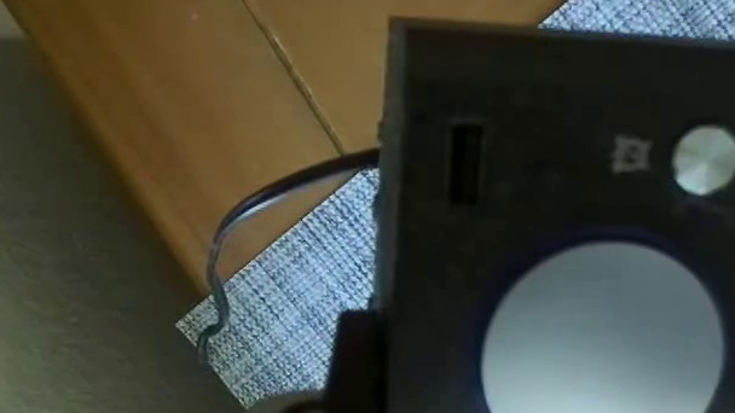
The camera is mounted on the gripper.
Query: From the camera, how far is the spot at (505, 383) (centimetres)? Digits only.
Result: 14.0
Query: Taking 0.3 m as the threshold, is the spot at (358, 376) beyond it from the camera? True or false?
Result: False.
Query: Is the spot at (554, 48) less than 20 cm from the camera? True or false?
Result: True.
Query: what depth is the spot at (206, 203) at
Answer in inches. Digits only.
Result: 14.2
